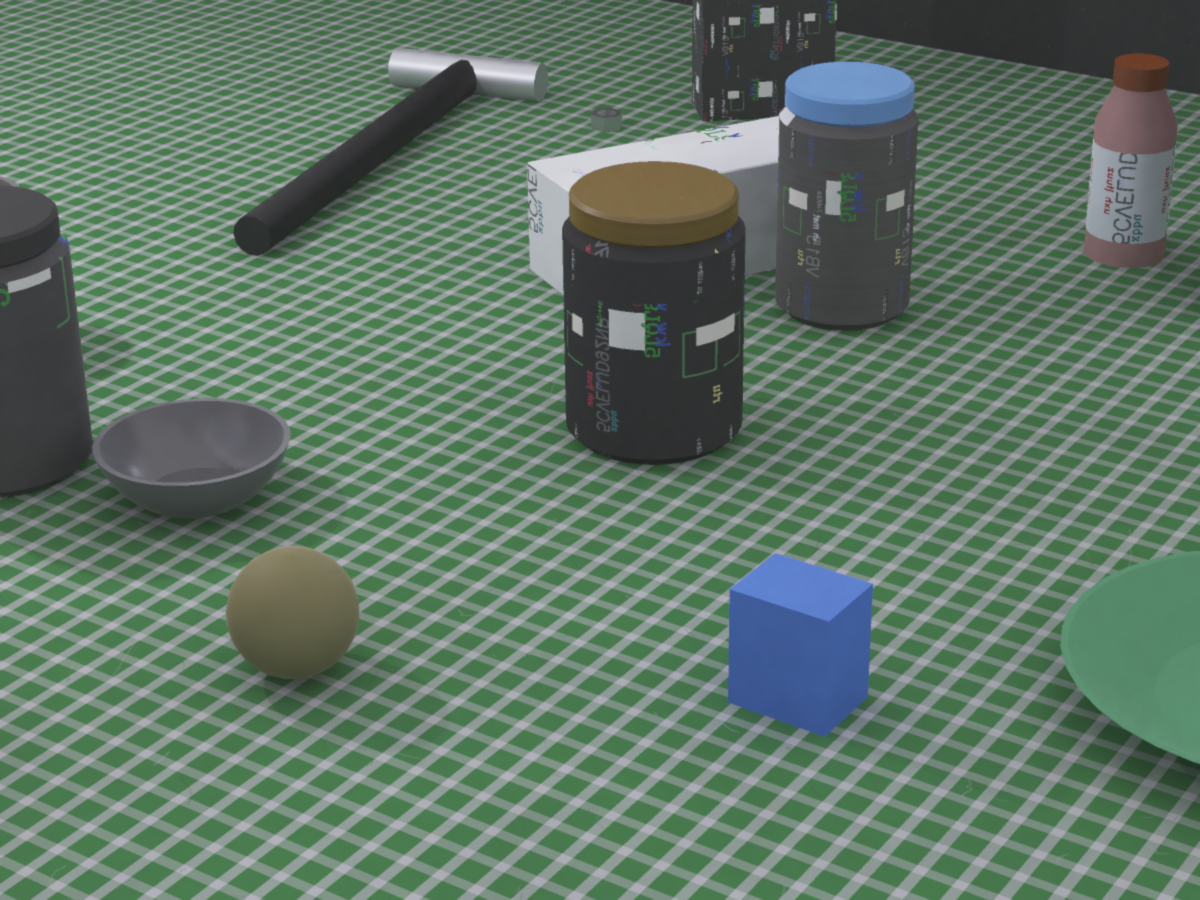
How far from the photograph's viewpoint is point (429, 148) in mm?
1595

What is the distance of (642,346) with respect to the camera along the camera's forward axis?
114.8cm

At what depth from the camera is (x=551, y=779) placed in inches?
37.13

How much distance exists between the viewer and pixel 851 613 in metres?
0.959

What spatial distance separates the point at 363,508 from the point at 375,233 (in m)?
0.354

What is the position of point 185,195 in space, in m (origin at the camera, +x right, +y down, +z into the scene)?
(-0.261, -0.160, 1.522)

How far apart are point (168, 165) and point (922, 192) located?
0.487m

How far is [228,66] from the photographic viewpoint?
1.758 meters

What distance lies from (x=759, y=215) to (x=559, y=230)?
4.60 inches

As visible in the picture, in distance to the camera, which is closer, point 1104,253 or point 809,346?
point 809,346

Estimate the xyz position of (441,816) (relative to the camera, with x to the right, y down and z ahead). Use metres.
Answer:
(-0.060, 0.140, 0.922)

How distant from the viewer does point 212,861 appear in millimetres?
898

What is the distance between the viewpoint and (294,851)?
2.962ft

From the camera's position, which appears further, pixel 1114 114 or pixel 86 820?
pixel 1114 114

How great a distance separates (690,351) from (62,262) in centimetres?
29.9

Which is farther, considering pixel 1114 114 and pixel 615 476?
pixel 1114 114

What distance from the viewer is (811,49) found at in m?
1.623
